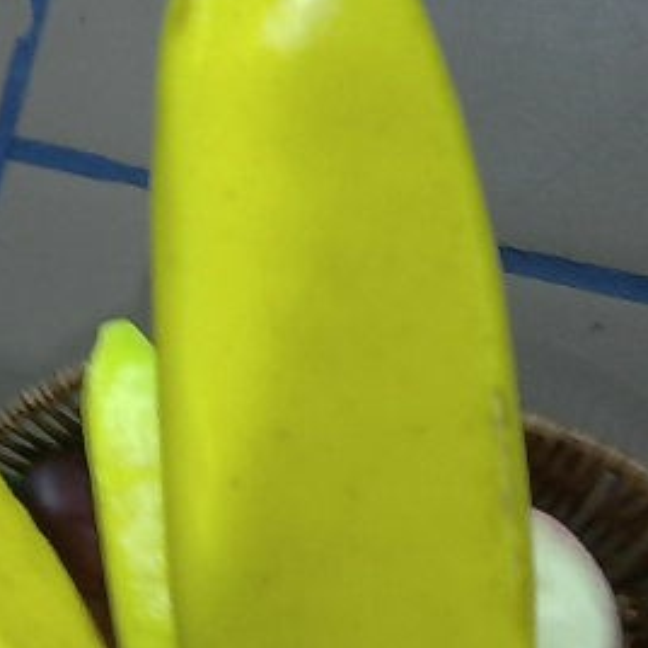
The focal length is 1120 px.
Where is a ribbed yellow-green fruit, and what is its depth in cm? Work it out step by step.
Position in the image: (339, 397)
Opposite edges: (161, 382), (511, 364)
Span in pixels = √((511 - 161)² + (382 - 364)²) = 350 px
Physical span ≈ 3.9 cm
Distance from the camera = focal length × physical span / span in pixels = 1120 × 3.9 / 350 = 12.5 cm
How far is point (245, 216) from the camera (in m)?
0.119
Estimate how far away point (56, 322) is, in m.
0.439
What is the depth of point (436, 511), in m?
0.118
